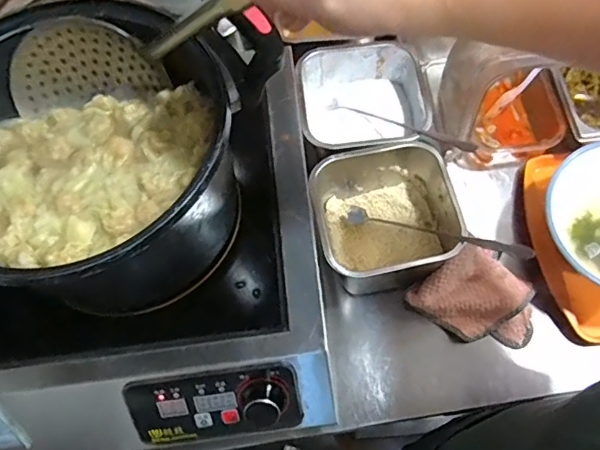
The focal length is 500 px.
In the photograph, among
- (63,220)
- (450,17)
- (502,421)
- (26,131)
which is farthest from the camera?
(26,131)

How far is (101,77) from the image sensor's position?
20.62 inches

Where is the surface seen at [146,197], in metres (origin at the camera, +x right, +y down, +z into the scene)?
(-0.126, -0.020, 0.436)

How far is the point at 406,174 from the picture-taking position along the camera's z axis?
0.615 m

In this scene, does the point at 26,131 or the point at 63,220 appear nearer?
the point at 63,220

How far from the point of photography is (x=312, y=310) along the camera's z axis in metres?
0.472

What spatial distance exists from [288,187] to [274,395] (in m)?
0.221

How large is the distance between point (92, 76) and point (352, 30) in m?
0.322

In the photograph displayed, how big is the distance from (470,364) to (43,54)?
542 mm

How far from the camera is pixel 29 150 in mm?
471

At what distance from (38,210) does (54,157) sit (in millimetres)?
52

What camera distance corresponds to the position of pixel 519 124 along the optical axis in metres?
0.692

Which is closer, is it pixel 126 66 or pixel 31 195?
pixel 31 195

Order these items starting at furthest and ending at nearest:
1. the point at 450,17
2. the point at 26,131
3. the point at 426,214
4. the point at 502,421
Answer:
the point at 426,214 → the point at 26,131 → the point at 502,421 → the point at 450,17

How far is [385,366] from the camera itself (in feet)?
1.833

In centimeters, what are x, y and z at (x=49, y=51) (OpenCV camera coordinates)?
(-22.5, -15.3, 50.0)

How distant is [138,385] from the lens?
46.1 cm

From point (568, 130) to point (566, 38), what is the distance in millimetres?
409

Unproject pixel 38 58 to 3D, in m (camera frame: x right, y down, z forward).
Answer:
(-0.235, -0.147, 0.502)

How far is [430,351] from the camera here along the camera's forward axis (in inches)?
22.27

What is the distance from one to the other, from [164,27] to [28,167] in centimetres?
16.9

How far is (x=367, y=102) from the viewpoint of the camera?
2.222 ft

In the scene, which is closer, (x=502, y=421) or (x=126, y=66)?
(x=502, y=421)
